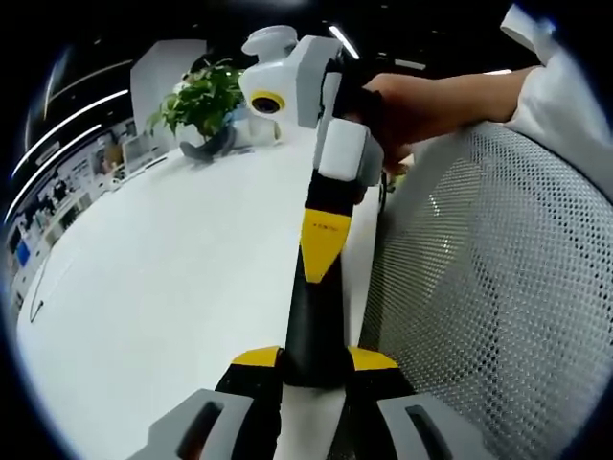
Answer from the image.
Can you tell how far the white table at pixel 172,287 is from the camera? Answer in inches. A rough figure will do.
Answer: 6
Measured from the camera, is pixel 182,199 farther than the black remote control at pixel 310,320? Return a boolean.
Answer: True
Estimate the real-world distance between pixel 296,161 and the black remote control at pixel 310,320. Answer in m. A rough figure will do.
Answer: 0.37
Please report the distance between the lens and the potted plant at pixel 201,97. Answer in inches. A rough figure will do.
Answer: 16
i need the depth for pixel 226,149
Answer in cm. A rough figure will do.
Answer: 51
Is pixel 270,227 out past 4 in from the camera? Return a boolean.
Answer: True
